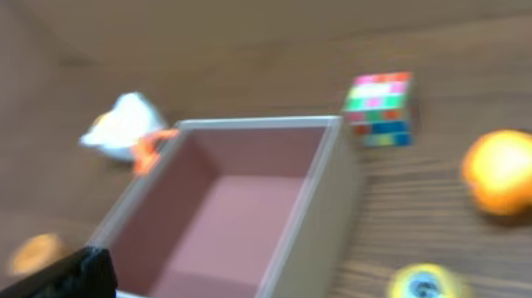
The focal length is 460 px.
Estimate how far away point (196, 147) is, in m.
0.506
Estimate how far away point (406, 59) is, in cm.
60.5
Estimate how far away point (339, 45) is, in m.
0.692
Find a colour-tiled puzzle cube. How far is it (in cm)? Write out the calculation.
Pixel: (378, 101)
Endpoints: (378, 74), (378, 146)
Size in the image = 146 − 74 = 72 px
True size ≈ 7.7 cm
Depth = focal length × true size / size in the image = 460 × 7.7 / 72 = 49.2 cm
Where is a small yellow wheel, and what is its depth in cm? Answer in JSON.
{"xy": [42, 249], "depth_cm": 52.0}
